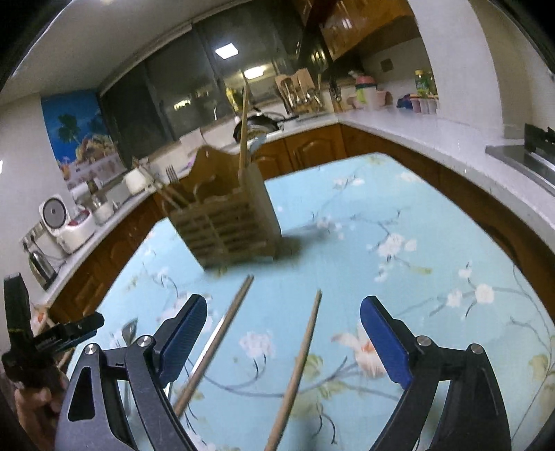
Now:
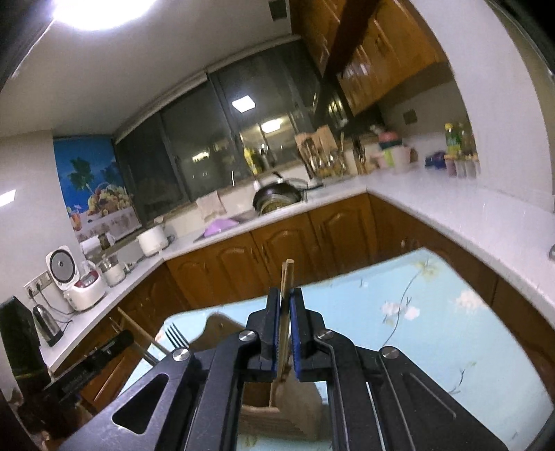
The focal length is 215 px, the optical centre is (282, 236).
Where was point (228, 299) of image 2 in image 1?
hidden
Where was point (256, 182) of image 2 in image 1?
[237, 117]
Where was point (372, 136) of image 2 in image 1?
[350, 80]
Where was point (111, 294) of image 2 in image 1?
[100, 230]
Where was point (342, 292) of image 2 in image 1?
[303, 175]
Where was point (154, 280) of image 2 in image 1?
[141, 212]
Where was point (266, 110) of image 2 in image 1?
[249, 56]
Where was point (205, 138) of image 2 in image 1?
[189, 84]
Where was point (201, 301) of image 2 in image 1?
hidden
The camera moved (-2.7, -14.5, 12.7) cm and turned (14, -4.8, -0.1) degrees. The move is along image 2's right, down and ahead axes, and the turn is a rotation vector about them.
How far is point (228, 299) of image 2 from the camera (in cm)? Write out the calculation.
Match in image 1: hidden, so can't triangulate
Depth ~ 141.1 cm
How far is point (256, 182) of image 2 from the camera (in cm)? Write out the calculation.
Match in image 1: (237, 117)
Lens distortion: too large to triangulate
Depth ~ 159.0 cm
